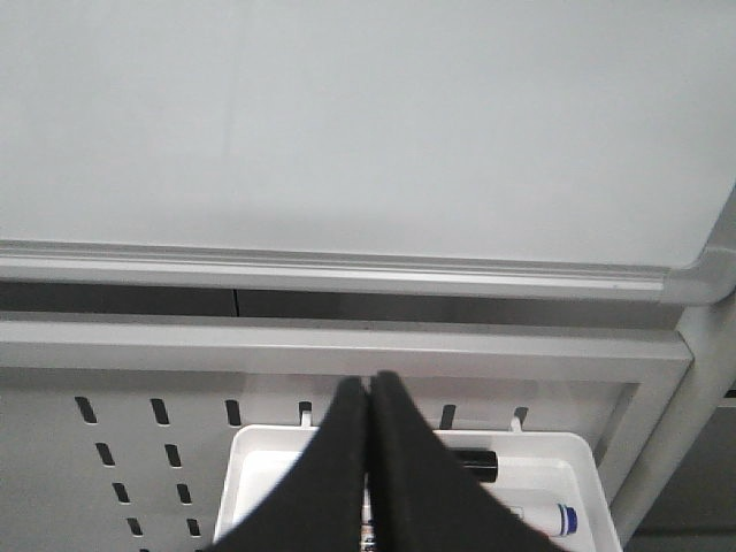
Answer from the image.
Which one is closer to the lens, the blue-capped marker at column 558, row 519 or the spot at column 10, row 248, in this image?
The spot at column 10, row 248 sits closer.
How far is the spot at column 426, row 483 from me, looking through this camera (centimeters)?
I'd say 7.5 centimeters.
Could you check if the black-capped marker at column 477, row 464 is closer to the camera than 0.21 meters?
no
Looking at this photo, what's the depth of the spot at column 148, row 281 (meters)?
The camera is 0.249 meters from the spot at column 148, row 281.
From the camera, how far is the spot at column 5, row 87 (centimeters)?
About 19.8 centimeters from the camera.
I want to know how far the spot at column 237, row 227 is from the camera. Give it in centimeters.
The spot at column 237, row 227 sits about 23.8 centimeters away.
